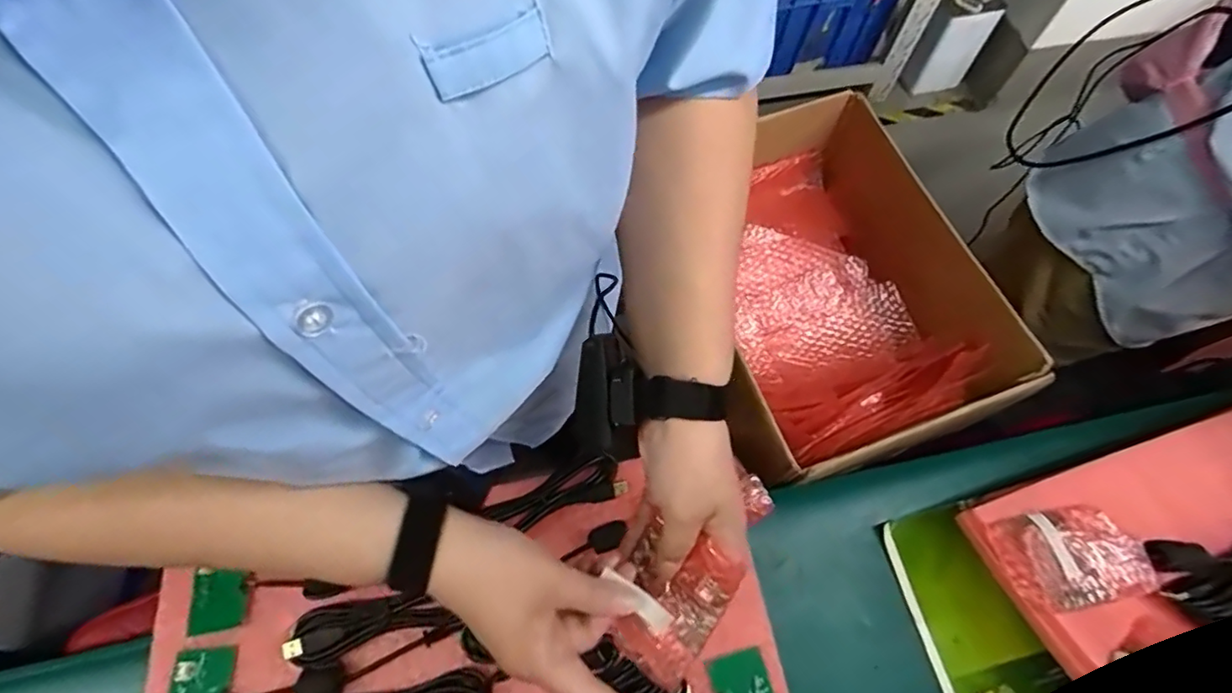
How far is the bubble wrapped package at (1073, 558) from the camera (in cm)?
44.9
